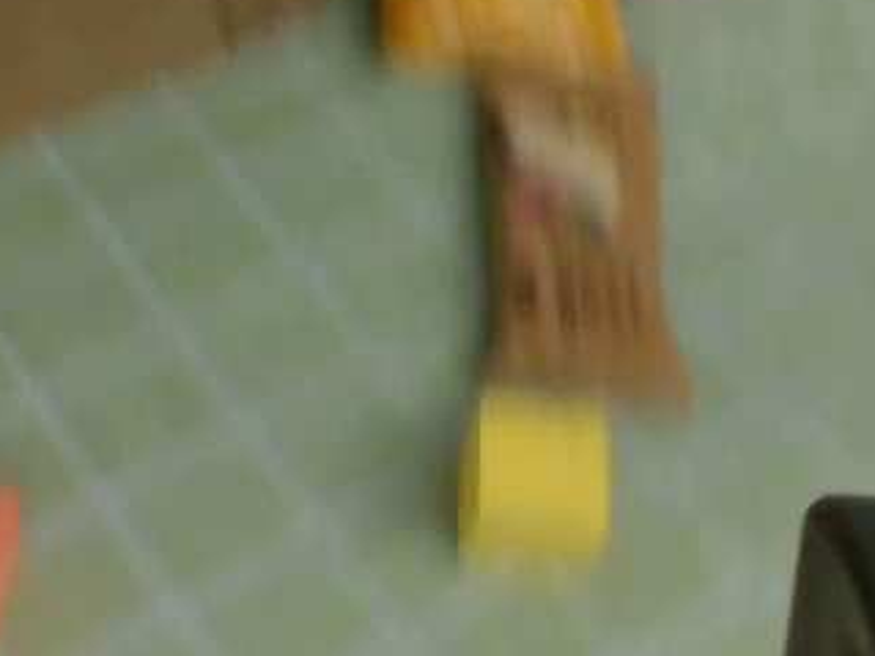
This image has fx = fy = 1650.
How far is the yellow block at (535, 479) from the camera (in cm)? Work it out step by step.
Real size ≈ 4.0 cm
Endpoints: (463, 474), (611, 485)
Apparent size = √((611 − 463)² + (485 − 474)²) = 148 px
Depth = focal length × real size / apparent size = 1650 × 4.0 / 148 = 44.6 cm
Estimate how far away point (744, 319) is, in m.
0.537
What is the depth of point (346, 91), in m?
0.587
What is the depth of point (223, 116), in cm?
57.5
